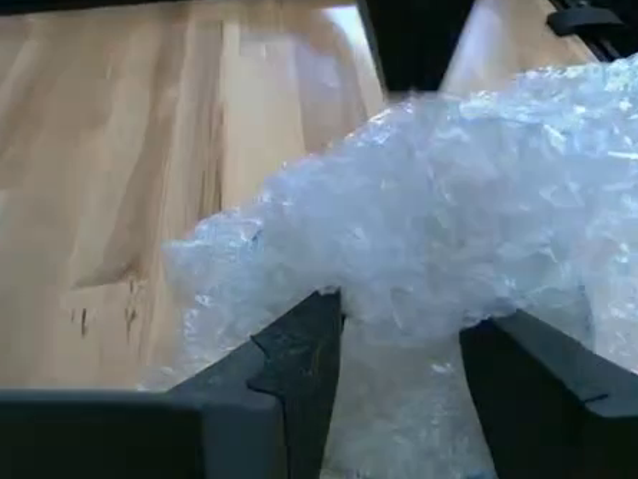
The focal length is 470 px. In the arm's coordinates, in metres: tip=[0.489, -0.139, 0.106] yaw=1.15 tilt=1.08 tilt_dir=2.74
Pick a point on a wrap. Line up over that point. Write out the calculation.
Wrap: pixel (470, 223)
Going straight down, the gripper lands at: (402, 306)
Error right in the image ≈ 0.013 m
Error up in the image ≈ 0.003 m
Image right, in the arm's axes = (cos(yaw), sin(yaw)) = (cos(1.15), sin(1.15)) = (0.408, 0.913)
Image up, in the arm's axes = (-sin(yaw), cos(yaw)) = (-0.913, 0.408)
Move = error right * image right + error up * image up = 0.013 * (0.408, 0.913) + 0.003 * (-0.913, 0.408) = (0.003, 0.013) m
Target = tip + move = (0.489, -0.139) + (0.003, 0.013) = (0.492, -0.126) m
Distance to move = sqrt(0.003^2 + 0.013^2) = 0.013 m
Lined up before moving (within 0.02 m)? 0.013 < 0.02, so yes
